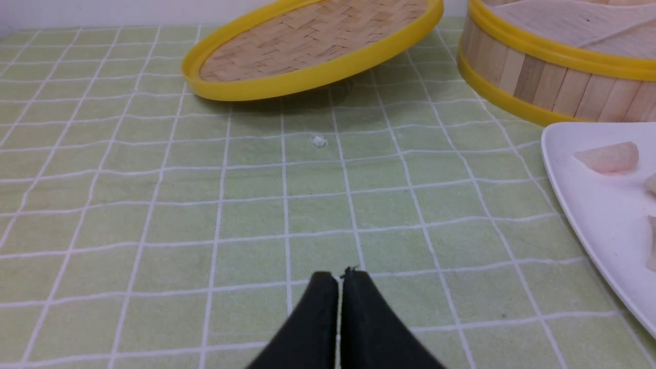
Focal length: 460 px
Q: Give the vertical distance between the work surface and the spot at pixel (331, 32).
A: 22 mm.
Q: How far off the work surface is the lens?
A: 235 mm.
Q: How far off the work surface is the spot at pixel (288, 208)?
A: 0 mm.
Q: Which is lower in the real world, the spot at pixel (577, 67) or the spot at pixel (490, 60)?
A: The spot at pixel (490, 60).
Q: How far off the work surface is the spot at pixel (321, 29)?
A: 20 mm.
